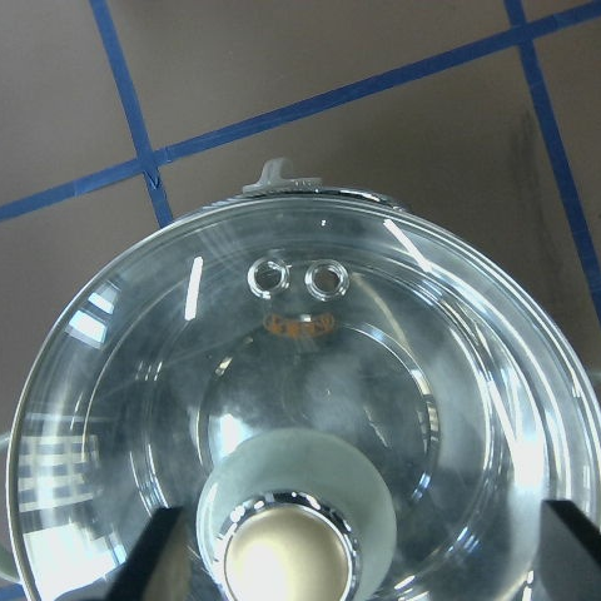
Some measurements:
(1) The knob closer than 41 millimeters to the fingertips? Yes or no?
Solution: yes
